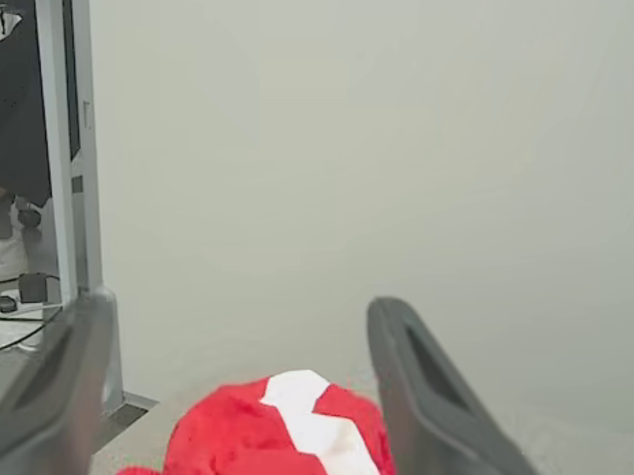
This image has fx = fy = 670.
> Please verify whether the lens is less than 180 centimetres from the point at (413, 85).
Yes
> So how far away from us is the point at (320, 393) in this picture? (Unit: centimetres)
Around 40.4 centimetres
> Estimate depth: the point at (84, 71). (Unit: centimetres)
Around 87.3 centimetres
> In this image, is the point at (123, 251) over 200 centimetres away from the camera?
No
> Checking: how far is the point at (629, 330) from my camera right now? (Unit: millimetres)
Around 702 millimetres
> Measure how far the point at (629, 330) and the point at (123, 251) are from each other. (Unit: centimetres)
Around 63.6 centimetres
